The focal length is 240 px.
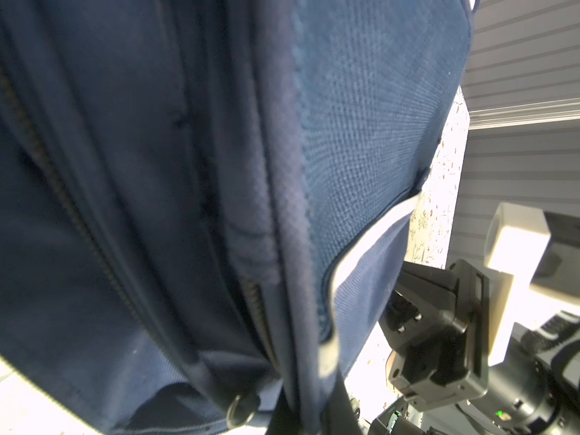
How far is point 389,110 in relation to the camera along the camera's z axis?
2.87 inches

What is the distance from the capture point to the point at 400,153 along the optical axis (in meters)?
0.092

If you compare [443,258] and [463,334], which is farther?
[443,258]

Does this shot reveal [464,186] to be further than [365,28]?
Yes

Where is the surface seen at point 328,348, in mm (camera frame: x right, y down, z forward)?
(11, 33, 65)

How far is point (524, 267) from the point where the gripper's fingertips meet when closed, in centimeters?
11.8

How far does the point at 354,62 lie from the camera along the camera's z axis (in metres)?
0.054

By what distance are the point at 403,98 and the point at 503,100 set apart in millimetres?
822

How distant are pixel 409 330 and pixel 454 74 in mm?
161

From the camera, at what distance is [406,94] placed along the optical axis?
8.0 centimetres

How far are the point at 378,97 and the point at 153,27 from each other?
55mm

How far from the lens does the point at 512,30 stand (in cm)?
45.3

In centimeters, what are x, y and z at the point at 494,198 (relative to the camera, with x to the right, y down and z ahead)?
(59.4, -5.1, 65.6)

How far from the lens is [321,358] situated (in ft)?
0.210

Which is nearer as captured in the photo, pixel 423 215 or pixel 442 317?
pixel 442 317

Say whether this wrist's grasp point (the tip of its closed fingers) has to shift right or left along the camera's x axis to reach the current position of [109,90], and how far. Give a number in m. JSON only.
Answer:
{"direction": "left", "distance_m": 0.050}

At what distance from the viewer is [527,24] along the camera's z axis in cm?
43.1

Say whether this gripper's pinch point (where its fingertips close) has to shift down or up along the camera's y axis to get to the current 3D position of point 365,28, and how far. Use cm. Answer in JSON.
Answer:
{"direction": "up", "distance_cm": 9.1}

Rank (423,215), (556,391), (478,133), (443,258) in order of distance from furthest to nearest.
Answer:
(478,133)
(443,258)
(423,215)
(556,391)

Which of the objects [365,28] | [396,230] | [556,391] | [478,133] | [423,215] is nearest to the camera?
[365,28]

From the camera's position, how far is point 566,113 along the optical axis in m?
0.568

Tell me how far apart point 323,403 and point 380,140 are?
0.072 m

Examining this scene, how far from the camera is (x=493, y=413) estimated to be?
15.8 cm

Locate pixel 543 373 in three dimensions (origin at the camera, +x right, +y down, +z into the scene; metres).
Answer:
(0.181, 0.104, 0.158)

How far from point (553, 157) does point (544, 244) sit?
0.758 metres

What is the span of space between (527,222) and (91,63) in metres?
0.177

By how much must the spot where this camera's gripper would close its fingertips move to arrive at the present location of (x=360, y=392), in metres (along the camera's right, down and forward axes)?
(0.103, 0.203, 0.277)
